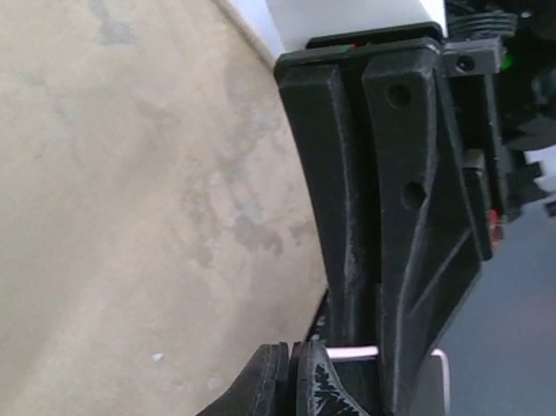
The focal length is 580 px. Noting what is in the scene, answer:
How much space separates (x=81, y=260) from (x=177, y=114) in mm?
139

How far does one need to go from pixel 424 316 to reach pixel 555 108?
0.473 feet

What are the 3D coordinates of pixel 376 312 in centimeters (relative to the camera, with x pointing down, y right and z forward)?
(3.6, 3.4, 19.7)

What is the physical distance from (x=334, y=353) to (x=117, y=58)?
301 millimetres

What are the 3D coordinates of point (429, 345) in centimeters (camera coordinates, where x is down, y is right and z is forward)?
(5.2, 5.8, 21.5)

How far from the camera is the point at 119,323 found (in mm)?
353

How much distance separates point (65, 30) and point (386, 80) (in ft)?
0.953

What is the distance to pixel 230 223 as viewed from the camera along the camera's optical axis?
43.7 centimetres

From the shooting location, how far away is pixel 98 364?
336 millimetres

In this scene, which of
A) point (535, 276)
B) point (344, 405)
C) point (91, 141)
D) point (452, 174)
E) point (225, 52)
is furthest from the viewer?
point (535, 276)

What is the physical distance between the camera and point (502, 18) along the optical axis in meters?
0.236

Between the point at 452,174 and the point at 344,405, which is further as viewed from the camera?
the point at 452,174

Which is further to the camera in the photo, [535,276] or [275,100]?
[535,276]

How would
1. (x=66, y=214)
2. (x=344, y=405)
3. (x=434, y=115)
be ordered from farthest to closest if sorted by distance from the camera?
(x=66, y=214), (x=434, y=115), (x=344, y=405)

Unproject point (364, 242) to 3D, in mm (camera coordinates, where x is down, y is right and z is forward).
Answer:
(12, 31, 203)

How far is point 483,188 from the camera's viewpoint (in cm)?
21.2

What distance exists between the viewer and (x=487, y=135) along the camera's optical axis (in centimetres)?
20.7

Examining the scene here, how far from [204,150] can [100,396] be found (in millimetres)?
194

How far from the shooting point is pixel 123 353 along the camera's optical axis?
34.8cm

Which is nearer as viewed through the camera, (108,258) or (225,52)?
(108,258)

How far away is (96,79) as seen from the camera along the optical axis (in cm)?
40.5

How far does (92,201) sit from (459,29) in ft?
0.795

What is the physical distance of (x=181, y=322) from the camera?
1.251 ft
